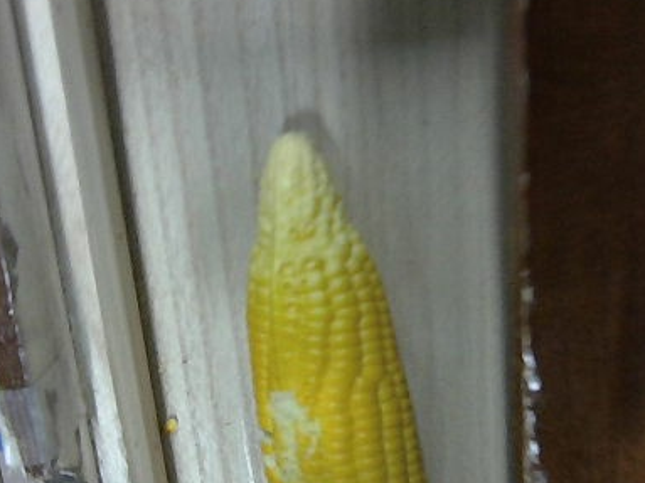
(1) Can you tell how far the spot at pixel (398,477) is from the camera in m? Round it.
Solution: 0.24 meters
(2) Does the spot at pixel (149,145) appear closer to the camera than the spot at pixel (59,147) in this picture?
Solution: no
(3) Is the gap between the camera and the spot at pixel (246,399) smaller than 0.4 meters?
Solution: yes
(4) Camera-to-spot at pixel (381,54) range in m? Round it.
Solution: 0.25 meters
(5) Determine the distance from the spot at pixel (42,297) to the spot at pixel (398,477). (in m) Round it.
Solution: 0.12 meters
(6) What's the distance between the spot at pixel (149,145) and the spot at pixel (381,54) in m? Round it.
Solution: 0.08 meters
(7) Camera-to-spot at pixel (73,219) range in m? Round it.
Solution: 0.23 meters
